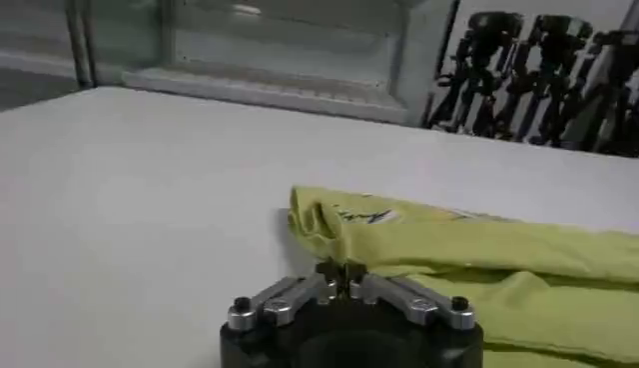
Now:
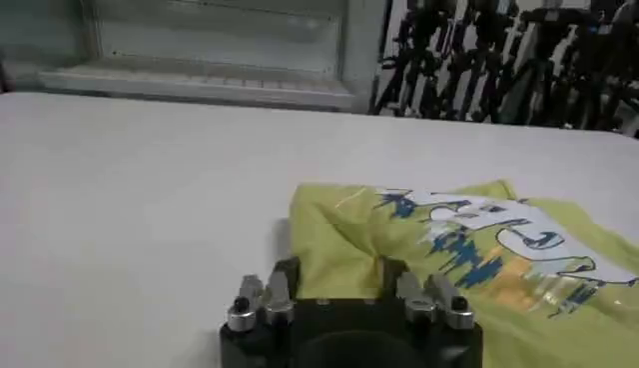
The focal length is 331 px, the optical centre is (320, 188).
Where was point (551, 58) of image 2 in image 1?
[628, 84]
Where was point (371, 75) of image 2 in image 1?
[425, 91]
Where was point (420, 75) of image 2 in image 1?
[477, 94]
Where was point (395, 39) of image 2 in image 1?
[453, 57]
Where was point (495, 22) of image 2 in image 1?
[564, 43]
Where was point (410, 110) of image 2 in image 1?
[463, 129]
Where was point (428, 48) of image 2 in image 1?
[488, 67]
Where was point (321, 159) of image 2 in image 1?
[369, 166]
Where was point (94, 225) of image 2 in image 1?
[160, 203]
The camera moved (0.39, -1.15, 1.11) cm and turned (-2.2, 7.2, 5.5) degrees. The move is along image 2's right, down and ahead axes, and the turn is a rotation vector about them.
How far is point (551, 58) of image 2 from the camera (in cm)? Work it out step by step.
Same point in image 1: (628, 84)
Lens distortion: small
Corrected for the turn = (628, 84) rotated by (2.2, -7.2, -5.5) degrees = (551, 56)
Parallax in y = 56 - 58 = -2 px, too small to triangulate
Depth ≈ 131.8 cm
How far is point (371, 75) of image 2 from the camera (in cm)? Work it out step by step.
Same point in image 1: (425, 91)
Lens distortion: small
Corrected for the turn = (425, 91) rotated by (2.2, -7.2, -5.5) degrees = (372, 73)
Parallax in y = 73 - 75 = -2 px, too small to triangulate
Depth ≈ 94.4 cm
